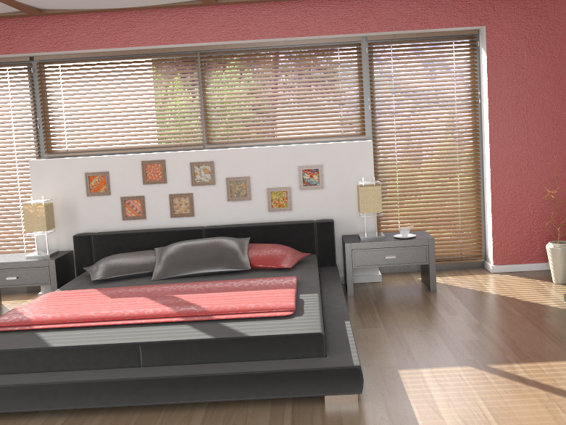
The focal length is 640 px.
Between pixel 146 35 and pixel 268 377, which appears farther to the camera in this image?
pixel 146 35

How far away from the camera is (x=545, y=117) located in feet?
17.6

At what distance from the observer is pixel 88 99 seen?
572 cm

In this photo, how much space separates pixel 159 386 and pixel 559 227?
3865 millimetres

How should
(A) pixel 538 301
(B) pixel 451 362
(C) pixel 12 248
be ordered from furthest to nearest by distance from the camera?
1. (C) pixel 12 248
2. (A) pixel 538 301
3. (B) pixel 451 362

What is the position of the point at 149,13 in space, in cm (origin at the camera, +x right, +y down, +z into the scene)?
(-112, -167, 538)

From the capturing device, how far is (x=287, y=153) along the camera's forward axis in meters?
5.38

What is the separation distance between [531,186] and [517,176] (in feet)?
0.49

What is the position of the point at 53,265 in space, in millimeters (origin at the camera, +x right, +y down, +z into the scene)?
(-1802, 416, 5114)

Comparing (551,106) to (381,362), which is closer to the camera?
(381,362)

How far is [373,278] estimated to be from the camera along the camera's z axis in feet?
17.9

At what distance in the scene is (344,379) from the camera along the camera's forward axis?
3.06 metres

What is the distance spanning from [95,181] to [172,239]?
842 millimetres

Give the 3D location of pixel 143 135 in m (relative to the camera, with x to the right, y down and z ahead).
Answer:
(-1.25, -0.68, 5.75)

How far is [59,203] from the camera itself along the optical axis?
5.50 meters

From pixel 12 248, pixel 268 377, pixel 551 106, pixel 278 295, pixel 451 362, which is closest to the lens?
pixel 268 377

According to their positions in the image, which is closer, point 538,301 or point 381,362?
point 381,362

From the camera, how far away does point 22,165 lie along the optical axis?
575 centimetres

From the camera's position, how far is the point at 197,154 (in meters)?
5.41

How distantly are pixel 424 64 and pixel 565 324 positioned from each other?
2559 mm

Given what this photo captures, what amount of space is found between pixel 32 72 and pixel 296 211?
2629 mm

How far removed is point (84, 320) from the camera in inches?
141

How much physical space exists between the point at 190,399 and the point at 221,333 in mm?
362
